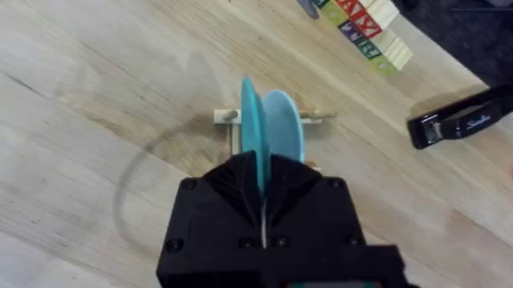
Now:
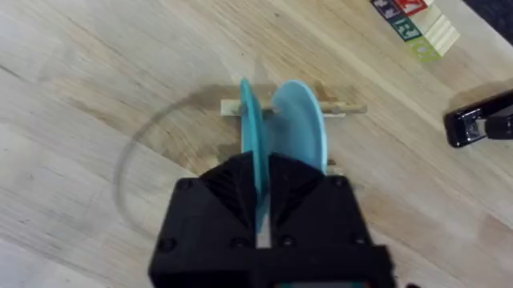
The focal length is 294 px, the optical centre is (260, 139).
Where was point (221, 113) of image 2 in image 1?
[214, 121]
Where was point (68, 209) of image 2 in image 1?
[76, 210]
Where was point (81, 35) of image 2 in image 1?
[92, 56]
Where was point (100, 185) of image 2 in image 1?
[106, 187]
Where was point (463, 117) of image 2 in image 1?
[423, 122]
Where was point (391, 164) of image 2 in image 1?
[364, 165]
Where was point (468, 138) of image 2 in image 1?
[429, 141]
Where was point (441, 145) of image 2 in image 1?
[406, 147]
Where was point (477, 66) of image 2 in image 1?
[431, 80]
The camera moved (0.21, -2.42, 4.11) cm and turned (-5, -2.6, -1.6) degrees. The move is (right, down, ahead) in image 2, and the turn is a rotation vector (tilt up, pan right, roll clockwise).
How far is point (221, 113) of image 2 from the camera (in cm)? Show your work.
Match in image 1: (214, 121)
Lens distortion: small
With the camera's turn undone = (214, 121) rotated by (5, 2.6, 1.6) degrees = (228, 94)
Parallax in y = 94 - 113 = -19 px
Pixels from centre = 94 - 139 = -45 px
Depth = (focal length * move down - pixels from centre * move ahead) / parallax = (294 * (-2.42) - (-45) * 4.11) / (-19) = (-711.48 - (-184.95)) / (-19) = -526.53 / (-19) = 27.7 cm
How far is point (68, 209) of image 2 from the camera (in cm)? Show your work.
Match in image 1: (76, 210)
Lens distortion: small
With the camera's turn undone = (76, 210) rotated by (5, 2.6, 1.6) degrees = (95, 177)
Parallax in y = 177 - 209 = -32 px
Pixels from centre = 177 - 139 = 38 px
Depth = (focal length * move down - pixels from centre * move ahead) / parallax = (294 * (-2.42) - 38 * 4.11) / (-32) = (-711.48 - 156.18) / (-32) = -867.66 / (-32) = 27.1 cm
